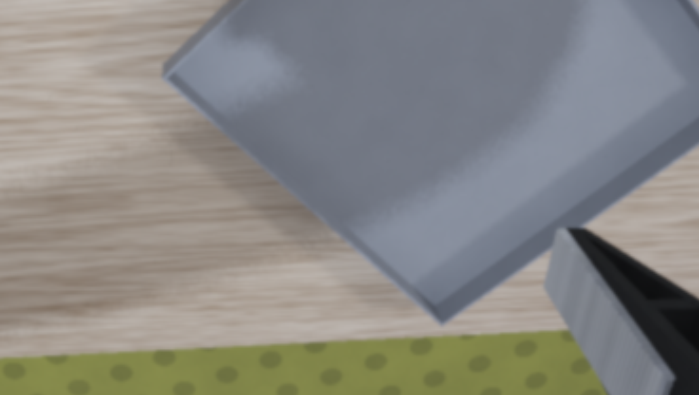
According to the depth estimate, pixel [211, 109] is 18.6 in from the camera.
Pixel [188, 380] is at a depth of 23.5 in.
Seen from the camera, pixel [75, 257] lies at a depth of 20.4 in.
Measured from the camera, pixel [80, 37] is 17.3 in away.
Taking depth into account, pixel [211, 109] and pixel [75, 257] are 5.9 in apart.
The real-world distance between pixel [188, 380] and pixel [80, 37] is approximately 11.3 in.
